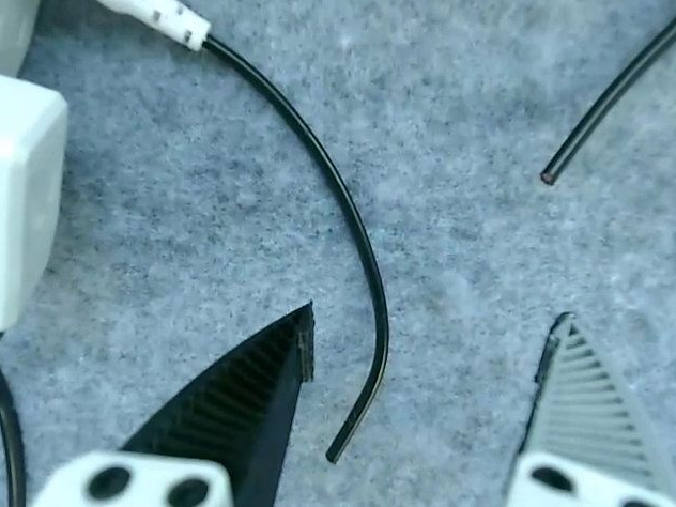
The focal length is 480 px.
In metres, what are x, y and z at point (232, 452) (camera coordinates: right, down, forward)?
(-0.018, 0.035, 0.084)

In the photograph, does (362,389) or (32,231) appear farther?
(362,389)

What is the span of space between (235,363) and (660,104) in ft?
0.387

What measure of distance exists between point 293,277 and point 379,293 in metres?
0.024

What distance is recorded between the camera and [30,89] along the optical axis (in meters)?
0.092

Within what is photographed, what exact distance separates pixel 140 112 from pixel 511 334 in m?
0.116

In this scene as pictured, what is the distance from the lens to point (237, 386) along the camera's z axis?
0.099 m

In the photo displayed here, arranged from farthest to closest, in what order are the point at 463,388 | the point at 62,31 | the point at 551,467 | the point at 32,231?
the point at 463,388 → the point at 62,31 → the point at 32,231 → the point at 551,467

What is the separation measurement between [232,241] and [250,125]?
31mm

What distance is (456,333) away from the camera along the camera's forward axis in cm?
13.8

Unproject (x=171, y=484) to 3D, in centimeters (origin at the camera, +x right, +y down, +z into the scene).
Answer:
(-2.5, 3.4, 7.2)

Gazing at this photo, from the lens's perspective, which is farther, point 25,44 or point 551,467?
point 25,44

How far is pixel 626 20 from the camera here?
11.2 cm

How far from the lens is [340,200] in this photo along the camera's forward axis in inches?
4.90

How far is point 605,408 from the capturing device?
0.290 ft

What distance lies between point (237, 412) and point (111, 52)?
90mm

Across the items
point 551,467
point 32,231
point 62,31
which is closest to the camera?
point 551,467

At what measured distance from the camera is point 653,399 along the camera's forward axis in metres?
0.144

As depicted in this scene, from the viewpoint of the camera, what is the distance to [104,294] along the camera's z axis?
137 mm

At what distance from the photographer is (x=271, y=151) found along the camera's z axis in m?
0.123

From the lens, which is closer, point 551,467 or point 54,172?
point 551,467

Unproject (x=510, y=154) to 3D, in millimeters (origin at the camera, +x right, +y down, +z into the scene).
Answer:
(43, -25, 122)

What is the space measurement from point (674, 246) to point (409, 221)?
0.232 ft
